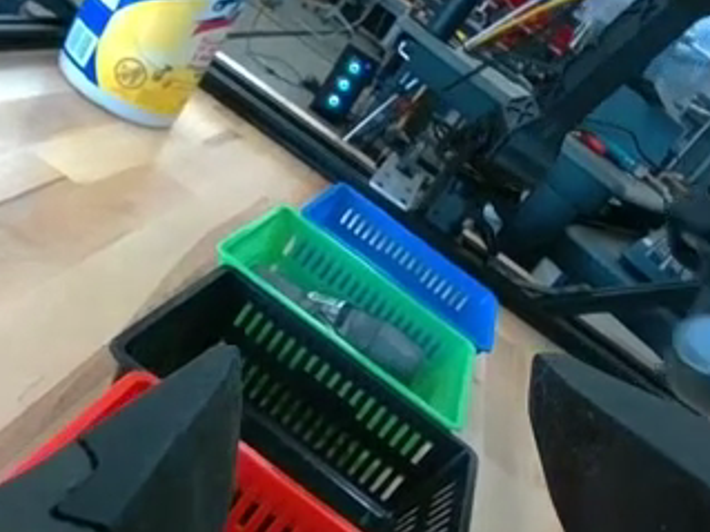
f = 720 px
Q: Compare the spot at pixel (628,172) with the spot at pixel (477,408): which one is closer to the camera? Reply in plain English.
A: The spot at pixel (477,408), it seems.
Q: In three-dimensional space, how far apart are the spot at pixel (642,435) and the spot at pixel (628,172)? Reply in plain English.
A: approx 116.1 cm
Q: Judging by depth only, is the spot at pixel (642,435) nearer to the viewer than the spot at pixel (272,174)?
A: yes
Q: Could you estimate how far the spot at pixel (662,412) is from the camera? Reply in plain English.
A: It's roughly 8.4 cm from the lens.
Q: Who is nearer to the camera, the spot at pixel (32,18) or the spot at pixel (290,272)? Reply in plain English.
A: The spot at pixel (290,272) is nearer.
